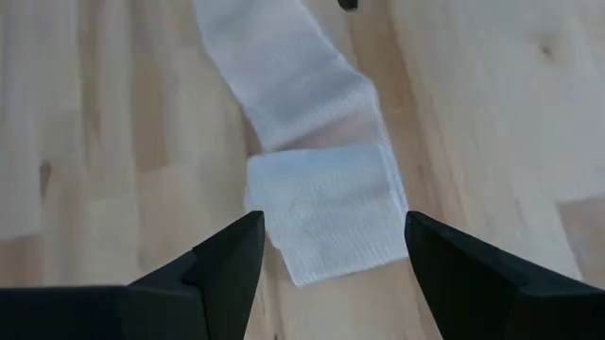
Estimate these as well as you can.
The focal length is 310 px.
Distance from the fingertips to the ribbed fabric near 326,188: 52 millimetres.
